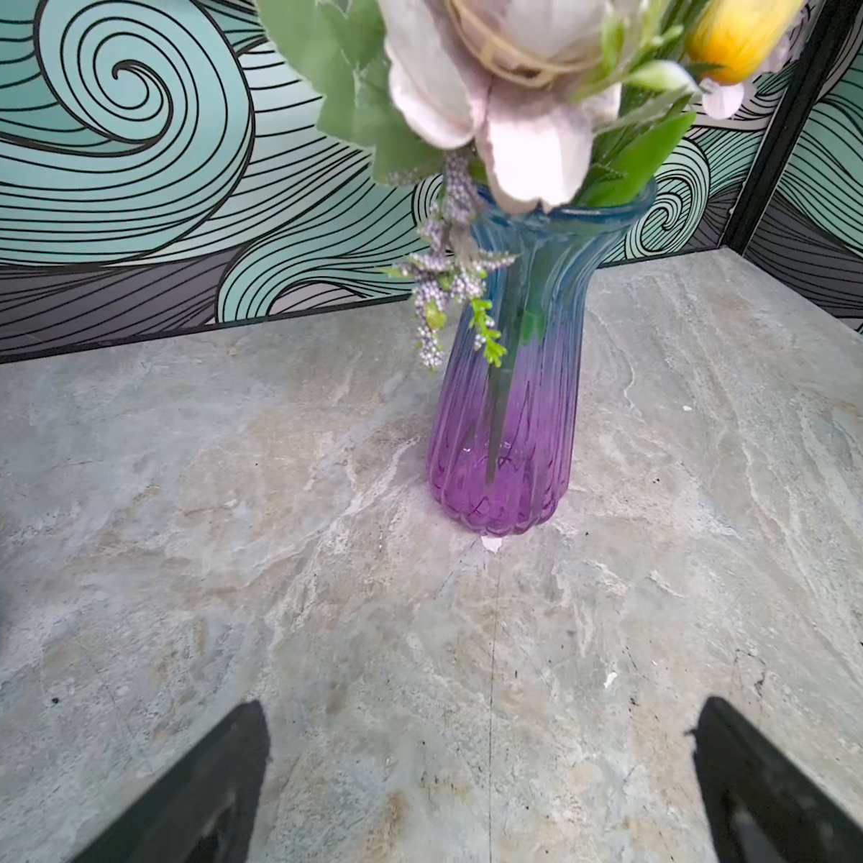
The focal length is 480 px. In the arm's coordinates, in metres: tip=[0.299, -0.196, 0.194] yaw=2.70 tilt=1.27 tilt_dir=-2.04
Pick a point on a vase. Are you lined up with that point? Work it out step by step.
Vase: at (505, 415)
Spot straight below the gripper: below the picture
Gap right in the picture ~ 0.021 m
Gap up in the picture ~ 0.177 m
Picture right, in the arm's axes = (cos(yaw), sin(yaw)) = (cos(2.70), sin(2.70)) = (-0.904, 0.427)
Picture up, in the arm's axes = (-sin(yaw), cos(yaw)) = (-0.427, -0.904)
Move = gap right * picture right + gap up * picture up = 0.021 * (-0.904, 0.427) + 0.177 * (-0.427, -0.904) = (-0.095, -0.151) m
New position = tip + move = (0.299, -0.196) + (-0.095, -0.151) = (0.204, -0.347) m
Length of the move = sqrt((-0.095)**2 + (-0.151)**2) = 0.178 m
Lined up (within 0.02 m)? 0.178 >= 0.02, so no
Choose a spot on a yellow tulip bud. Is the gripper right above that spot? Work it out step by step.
Yellow tulip bud: at (741, 28)
Spot straight below the gripper: below the picture
Gap right in the picture ~ 0.086 m
Gap up in the picture ~ 0.187 m
Picture right, in the arm's axes = (cos(yaw), sin(yaw)) = (cos(2.70), sin(2.70)) = (-0.904, 0.427)
Picture up, in the arm's axes = (-sin(yaw), cos(yaw)) = (-0.427, -0.904)
Move = gap right * picture right + gap up * picture up = 0.086 * (-0.904, 0.427) + 0.187 * (-0.427, -0.904) = (-0.158, -0.132) m
New position = tip + move = (0.299, -0.196) + (-0.158, -0.132) = (0.141, -0.328) m
Length of the move = sqrt((-0.158)**2 + (-0.132)**2) = 0.206 m
Lined up (within 0.02 m)? 0.206 >= 0.02, so no
